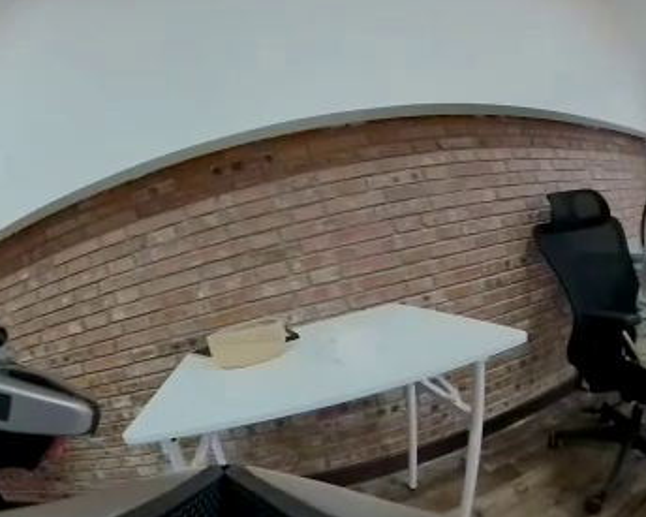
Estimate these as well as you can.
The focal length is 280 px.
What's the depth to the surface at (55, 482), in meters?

0.665 meters

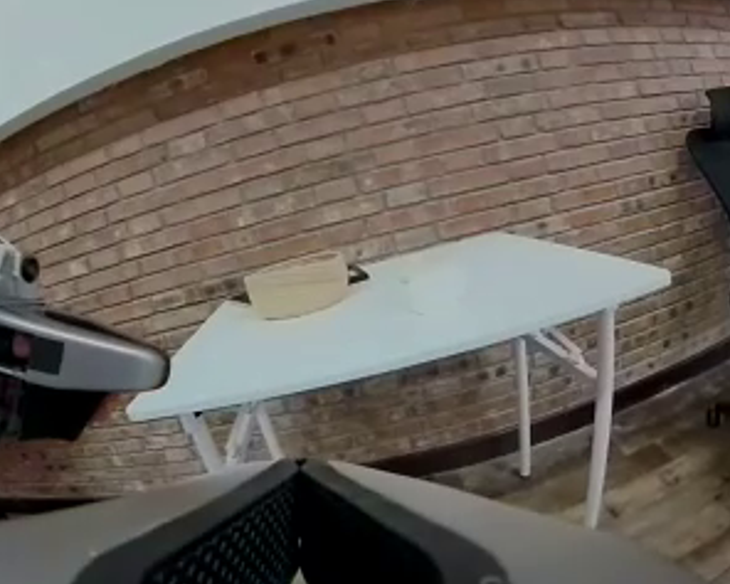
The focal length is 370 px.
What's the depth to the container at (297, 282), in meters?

0.673 meters

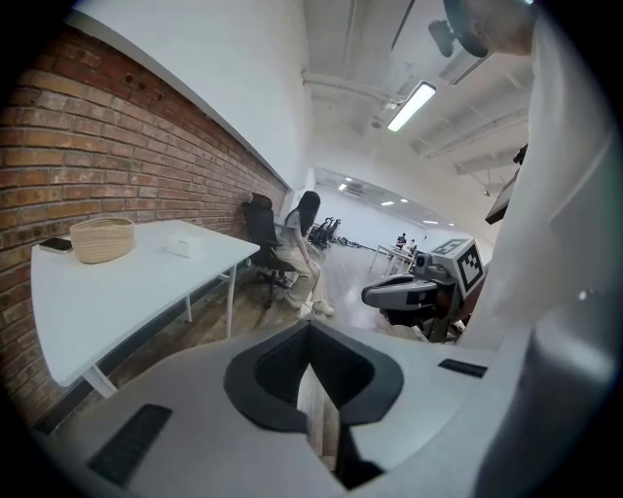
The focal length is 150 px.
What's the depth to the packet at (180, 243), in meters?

0.371 meters

